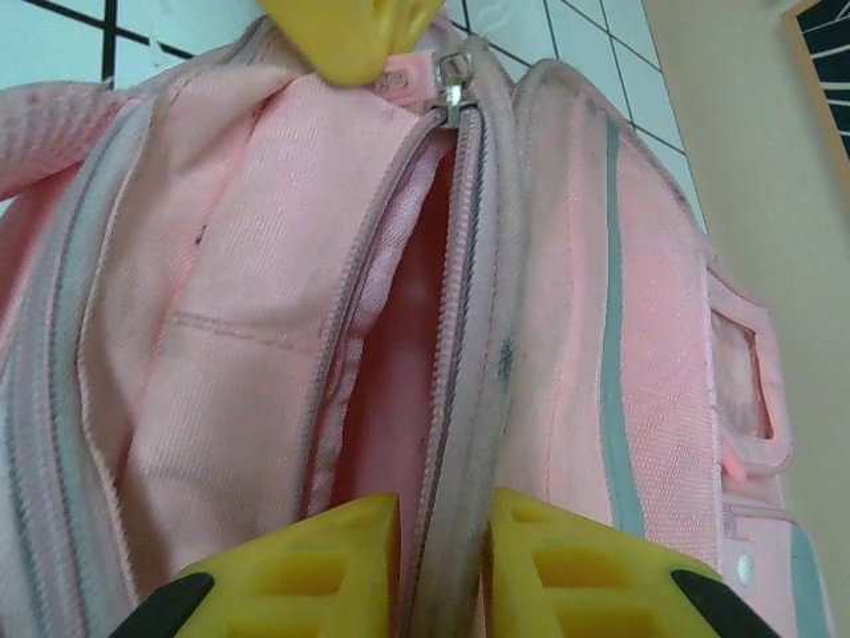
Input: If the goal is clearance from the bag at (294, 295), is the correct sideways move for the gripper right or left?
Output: right
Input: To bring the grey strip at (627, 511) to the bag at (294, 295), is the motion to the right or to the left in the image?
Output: left
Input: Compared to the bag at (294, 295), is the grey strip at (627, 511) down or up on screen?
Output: down
